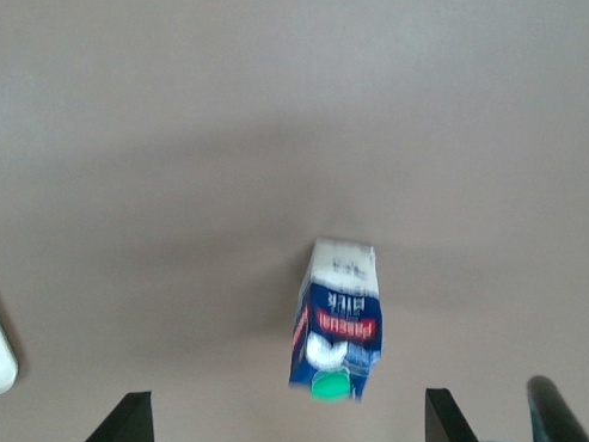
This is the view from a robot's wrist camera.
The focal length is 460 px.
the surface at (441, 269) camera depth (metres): 0.565
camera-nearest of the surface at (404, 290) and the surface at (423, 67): surface at (423, 67)
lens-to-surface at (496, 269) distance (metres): 0.562
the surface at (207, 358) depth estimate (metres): 0.616
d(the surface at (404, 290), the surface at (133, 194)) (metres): 0.349
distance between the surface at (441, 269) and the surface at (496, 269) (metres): 0.069
